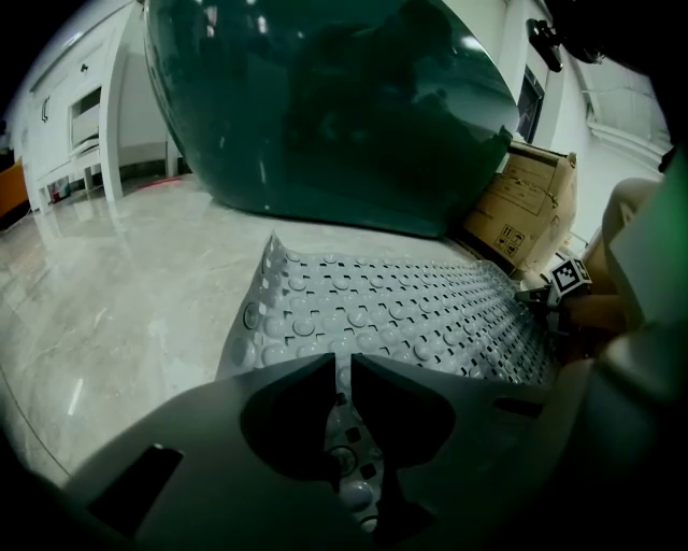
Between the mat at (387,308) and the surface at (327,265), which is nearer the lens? the mat at (387,308)
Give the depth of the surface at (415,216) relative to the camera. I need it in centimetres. 40.8 centimetres
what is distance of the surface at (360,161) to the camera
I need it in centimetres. 26.1 centimetres
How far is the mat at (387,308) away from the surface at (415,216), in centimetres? 32.7 centimetres
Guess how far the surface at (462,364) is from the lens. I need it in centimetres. 15.0 centimetres
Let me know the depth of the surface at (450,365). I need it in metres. 0.147 metres
